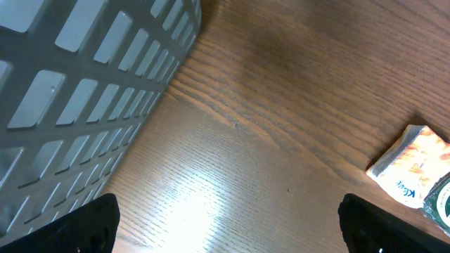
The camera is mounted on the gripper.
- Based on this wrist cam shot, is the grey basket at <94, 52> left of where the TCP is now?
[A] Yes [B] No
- A
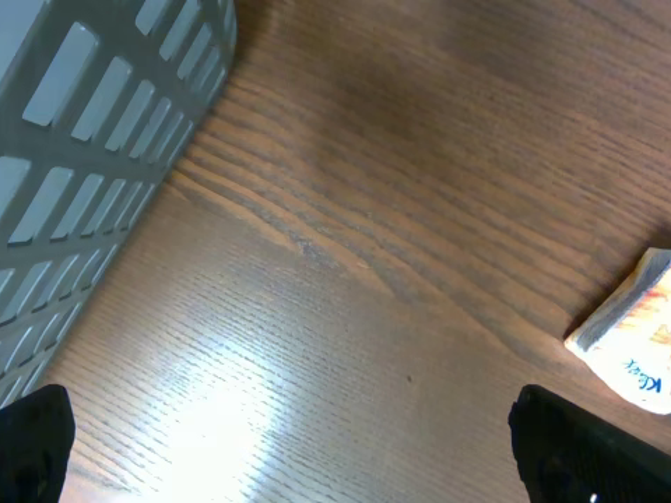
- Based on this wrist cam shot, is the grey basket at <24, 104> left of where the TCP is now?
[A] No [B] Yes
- B
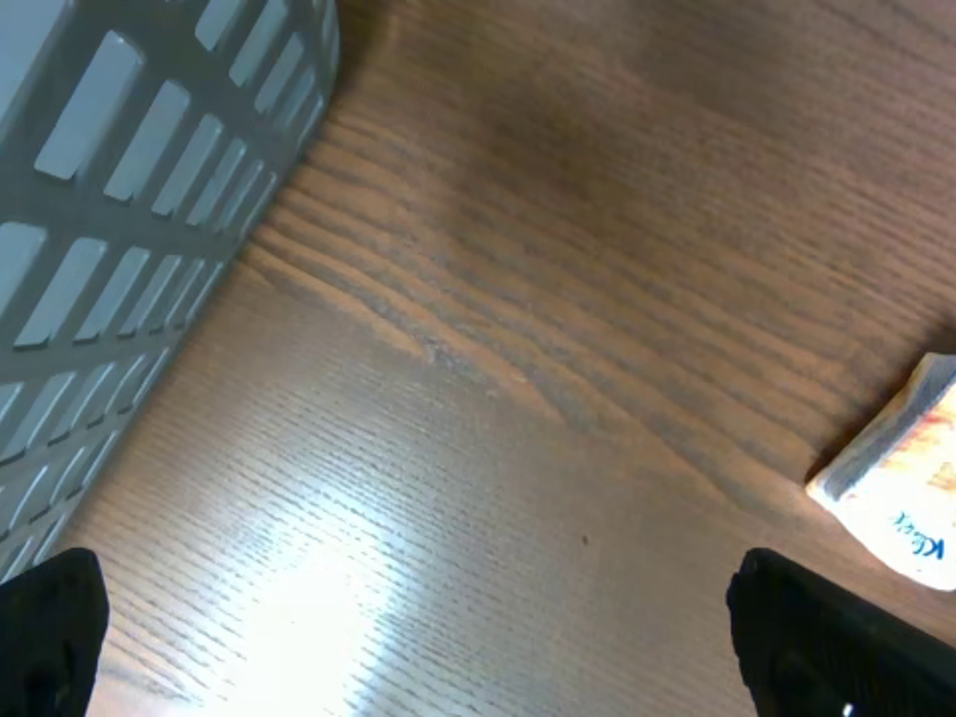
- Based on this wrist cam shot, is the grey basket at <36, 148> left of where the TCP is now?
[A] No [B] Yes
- B
